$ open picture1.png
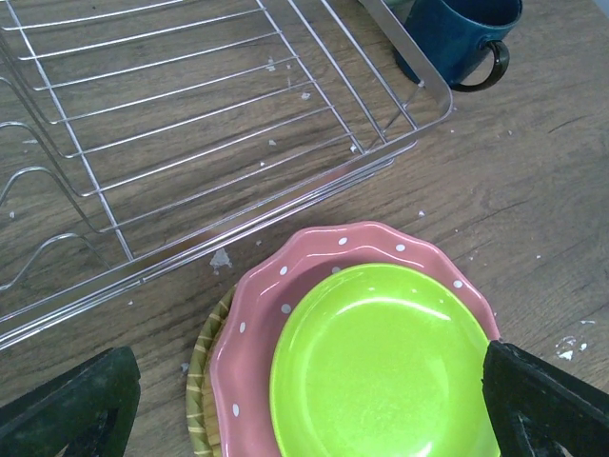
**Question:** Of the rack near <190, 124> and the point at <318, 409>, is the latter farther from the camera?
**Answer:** No.

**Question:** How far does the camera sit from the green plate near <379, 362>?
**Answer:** 9.1 in.

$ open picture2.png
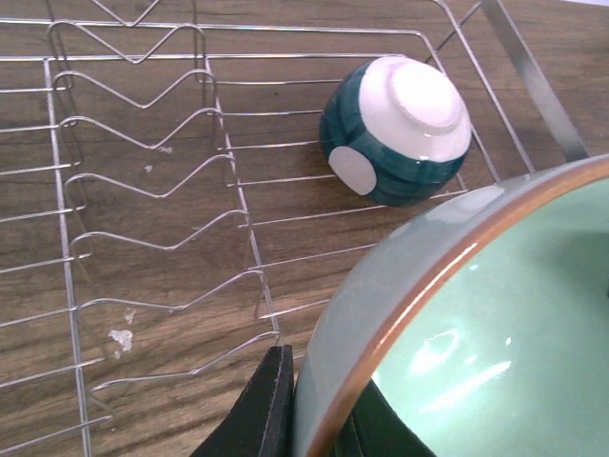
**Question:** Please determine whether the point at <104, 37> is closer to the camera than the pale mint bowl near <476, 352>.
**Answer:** No.

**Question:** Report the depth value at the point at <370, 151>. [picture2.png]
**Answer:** 9.8 in.

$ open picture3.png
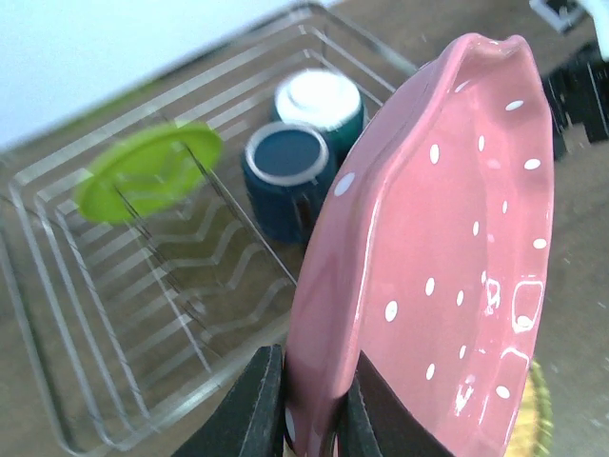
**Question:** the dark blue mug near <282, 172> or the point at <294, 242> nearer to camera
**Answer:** The dark blue mug near <282, 172>.

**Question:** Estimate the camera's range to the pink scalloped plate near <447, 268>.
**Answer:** 5.5 in.

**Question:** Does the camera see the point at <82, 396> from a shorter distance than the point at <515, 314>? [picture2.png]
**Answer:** No.

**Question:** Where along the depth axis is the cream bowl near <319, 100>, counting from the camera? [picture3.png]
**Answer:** 15.4 in.

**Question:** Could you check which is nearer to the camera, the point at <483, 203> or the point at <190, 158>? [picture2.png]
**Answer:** The point at <483, 203>.

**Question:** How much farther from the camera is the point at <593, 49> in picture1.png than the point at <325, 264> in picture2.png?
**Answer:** 7.5 in.

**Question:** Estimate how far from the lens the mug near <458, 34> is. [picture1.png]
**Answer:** 12.6 in.

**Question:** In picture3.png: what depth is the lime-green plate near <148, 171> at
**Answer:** 14.1 in.

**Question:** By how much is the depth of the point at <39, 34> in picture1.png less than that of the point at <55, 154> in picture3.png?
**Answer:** 7.8 in.

